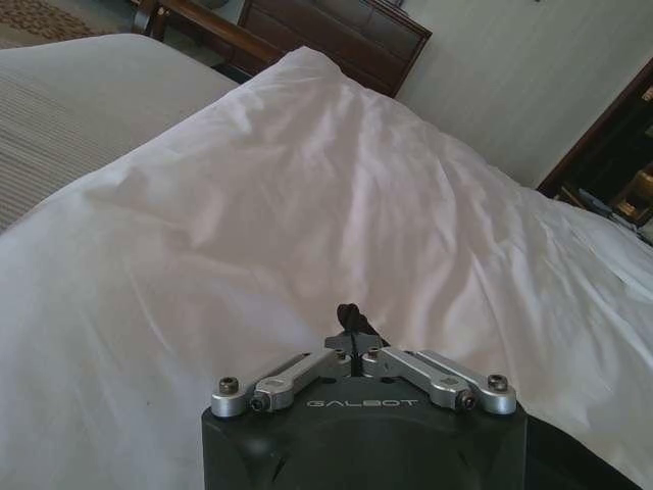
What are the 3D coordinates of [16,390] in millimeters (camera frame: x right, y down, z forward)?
(-141, 63, 180)

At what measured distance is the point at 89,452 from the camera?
18.3 centimetres

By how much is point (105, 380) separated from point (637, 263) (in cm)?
131.5

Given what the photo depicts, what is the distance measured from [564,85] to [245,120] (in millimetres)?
3330

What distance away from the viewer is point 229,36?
1.31 m

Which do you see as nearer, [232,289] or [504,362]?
[232,289]

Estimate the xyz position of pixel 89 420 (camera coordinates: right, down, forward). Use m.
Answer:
(-0.114, 0.081, 0.190)

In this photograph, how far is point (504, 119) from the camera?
3235 millimetres

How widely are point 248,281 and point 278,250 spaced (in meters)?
0.08

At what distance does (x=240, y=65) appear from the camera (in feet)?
9.22

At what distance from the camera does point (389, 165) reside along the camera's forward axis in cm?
77.4

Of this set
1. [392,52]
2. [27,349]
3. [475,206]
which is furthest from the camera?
[392,52]

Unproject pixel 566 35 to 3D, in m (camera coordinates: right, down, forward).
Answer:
(1.730, -1.565, 2.898)

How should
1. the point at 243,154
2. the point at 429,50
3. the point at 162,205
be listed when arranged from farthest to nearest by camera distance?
the point at 429,50 → the point at 243,154 → the point at 162,205

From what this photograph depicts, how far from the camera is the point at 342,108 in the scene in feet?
3.17

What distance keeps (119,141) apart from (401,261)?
56.5 centimetres

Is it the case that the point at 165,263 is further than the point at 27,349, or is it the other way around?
the point at 165,263

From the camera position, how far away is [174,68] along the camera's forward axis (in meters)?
1.15

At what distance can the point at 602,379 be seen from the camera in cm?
52.7

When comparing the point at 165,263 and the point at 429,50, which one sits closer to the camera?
the point at 165,263

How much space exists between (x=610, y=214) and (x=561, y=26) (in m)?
1.63

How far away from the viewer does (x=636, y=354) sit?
2.212ft

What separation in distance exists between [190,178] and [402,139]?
71.2 centimetres
